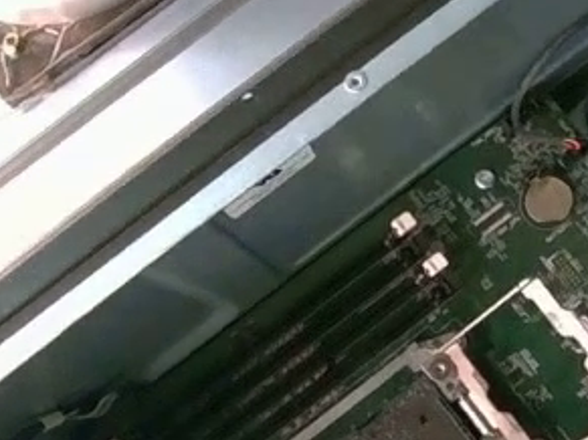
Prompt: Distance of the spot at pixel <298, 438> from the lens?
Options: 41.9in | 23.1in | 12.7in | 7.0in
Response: 12.7in

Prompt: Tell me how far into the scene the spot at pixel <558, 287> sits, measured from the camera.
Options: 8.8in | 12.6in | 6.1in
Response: 12.6in

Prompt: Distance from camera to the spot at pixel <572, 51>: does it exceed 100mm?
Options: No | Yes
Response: Yes

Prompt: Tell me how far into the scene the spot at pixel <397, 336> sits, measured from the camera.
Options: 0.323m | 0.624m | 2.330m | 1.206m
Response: 0.323m

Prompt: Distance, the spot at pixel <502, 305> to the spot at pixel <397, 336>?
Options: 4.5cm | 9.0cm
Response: 4.5cm

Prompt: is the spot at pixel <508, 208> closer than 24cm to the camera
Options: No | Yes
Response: No

